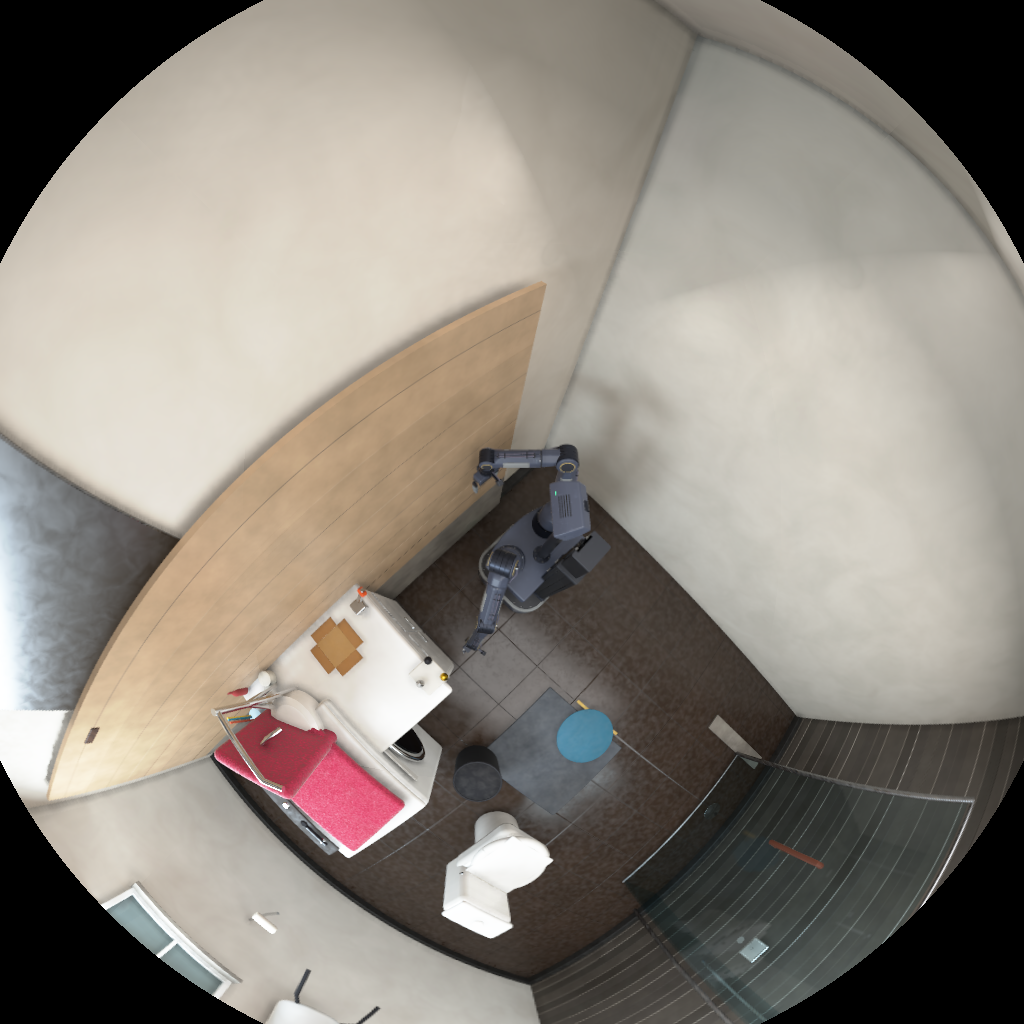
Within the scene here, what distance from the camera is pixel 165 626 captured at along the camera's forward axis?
0.519m

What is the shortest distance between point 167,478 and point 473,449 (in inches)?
43.25

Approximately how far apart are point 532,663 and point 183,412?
7.230 ft

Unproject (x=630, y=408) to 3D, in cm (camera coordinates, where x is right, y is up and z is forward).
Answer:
(61.7, 53.8, 165.8)

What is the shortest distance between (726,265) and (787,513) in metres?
1.121

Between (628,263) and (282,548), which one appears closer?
(282,548)

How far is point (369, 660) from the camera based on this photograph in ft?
4.324

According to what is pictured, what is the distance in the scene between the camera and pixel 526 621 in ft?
7.225

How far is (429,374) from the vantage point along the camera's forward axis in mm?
792

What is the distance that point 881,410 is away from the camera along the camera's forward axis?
0.634 m

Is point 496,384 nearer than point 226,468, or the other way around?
point 226,468

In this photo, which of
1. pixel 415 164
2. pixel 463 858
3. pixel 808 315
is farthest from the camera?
pixel 463 858

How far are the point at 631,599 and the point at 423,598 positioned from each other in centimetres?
146.1

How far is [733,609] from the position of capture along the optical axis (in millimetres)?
2039

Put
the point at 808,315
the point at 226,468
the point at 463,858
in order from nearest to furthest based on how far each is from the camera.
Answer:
1. the point at 226,468
2. the point at 808,315
3. the point at 463,858

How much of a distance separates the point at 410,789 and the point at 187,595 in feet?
3.912

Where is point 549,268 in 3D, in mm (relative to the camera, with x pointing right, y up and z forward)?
(117, 762, 883)

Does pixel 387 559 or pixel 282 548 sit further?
pixel 387 559

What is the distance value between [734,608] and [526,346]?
220.2 centimetres

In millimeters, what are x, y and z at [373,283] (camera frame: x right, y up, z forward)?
(-271, 447, 529)

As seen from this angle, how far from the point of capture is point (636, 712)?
2.045 meters

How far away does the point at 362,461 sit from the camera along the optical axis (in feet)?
2.771

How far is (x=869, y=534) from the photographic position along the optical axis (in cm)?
89.8
